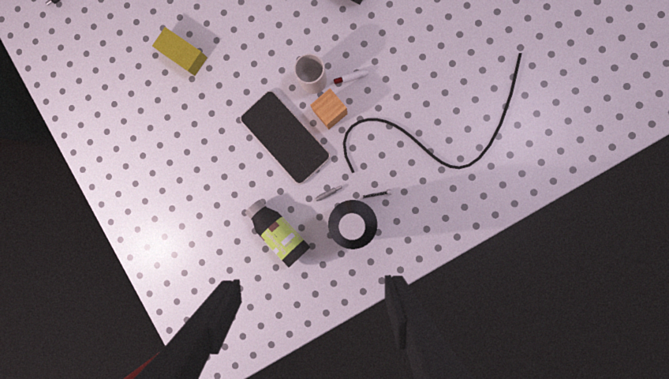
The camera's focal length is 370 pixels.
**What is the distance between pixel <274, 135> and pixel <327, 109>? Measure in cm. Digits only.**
9.4

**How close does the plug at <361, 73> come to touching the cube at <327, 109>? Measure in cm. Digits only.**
1.7

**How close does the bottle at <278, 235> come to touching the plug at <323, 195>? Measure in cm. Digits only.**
5.4

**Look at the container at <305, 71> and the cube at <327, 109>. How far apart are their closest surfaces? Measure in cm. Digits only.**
1.5

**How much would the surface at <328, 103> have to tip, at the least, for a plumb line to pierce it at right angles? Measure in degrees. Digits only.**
0

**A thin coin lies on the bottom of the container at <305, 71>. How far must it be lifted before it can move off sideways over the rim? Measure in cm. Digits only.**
4.6

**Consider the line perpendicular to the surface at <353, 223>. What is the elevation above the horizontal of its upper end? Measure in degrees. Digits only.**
90

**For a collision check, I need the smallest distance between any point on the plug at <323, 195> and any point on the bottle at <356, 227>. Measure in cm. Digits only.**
1.9

